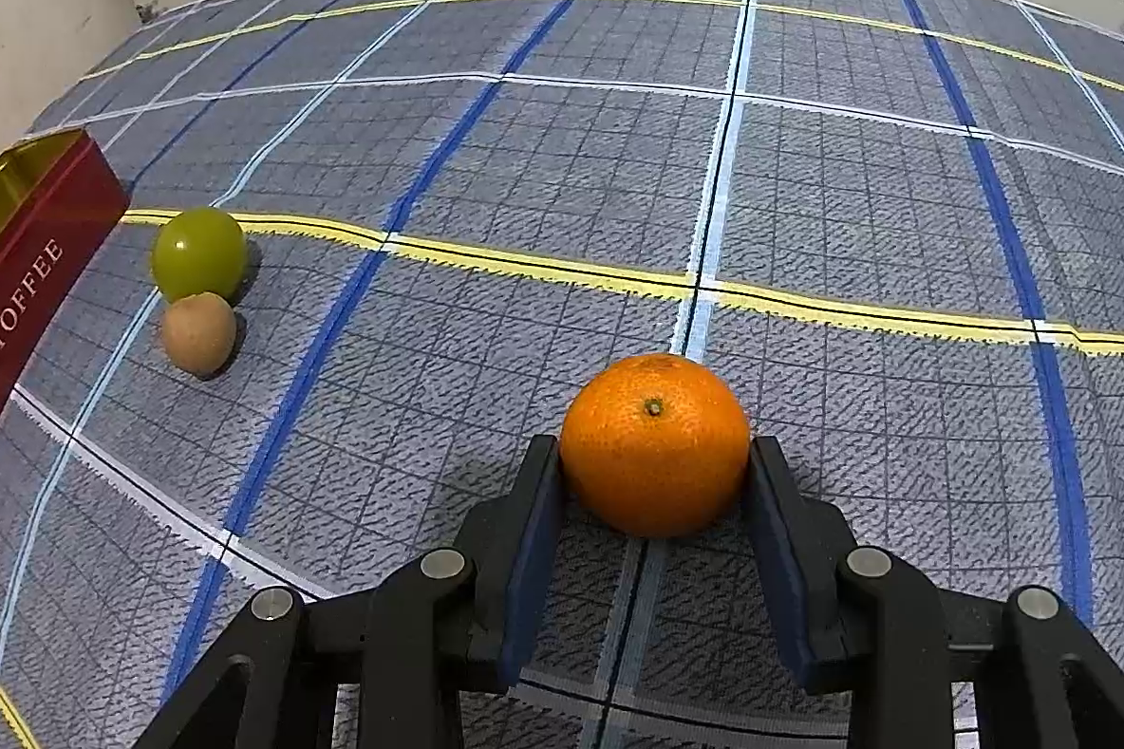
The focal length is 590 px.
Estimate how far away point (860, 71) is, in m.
0.246
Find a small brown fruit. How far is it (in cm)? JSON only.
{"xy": [198, 331], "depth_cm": 13.5}
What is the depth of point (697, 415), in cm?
10.6
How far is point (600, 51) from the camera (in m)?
0.259
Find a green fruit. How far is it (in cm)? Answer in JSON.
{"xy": [198, 254], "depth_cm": 14.5}
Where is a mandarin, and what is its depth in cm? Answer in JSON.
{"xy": [652, 435], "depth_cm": 10.4}
